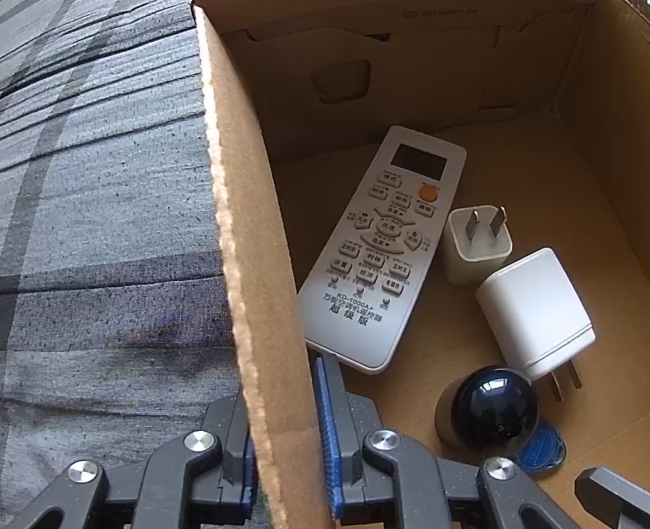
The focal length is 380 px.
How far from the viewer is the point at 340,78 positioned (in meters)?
0.173

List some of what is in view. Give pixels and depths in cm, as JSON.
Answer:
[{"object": "grey plaid bedcover", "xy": [13, 212], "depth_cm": 21.5}, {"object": "cardboard box", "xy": [231, 212], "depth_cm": 8.0}]

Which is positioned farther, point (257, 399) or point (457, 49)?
point (457, 49)

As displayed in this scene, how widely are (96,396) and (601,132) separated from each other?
0.329 metres

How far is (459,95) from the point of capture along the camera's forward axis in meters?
0.197

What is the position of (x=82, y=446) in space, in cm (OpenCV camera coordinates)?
(-12.2, 9.4, 15.2)

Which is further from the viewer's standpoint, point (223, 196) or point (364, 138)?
point (364, 138)

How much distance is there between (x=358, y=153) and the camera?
0.701ft

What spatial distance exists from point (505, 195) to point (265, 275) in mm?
164

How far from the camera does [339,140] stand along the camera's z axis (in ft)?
0.688

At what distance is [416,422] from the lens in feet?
0.512

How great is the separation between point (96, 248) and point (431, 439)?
20.9 centimetres

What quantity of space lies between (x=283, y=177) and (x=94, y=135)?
162mm

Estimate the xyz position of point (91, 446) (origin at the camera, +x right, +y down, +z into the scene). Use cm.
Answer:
(-11.6, 9.3, 15.2)

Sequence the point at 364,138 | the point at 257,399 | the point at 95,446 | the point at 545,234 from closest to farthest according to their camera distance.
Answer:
the point at 257,399 < the point at 95,446 < the point at 545,234 < the point at 364,138

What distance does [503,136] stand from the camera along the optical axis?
8.41 inches

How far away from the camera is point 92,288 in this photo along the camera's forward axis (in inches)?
7.43

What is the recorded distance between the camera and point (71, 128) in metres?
0.248
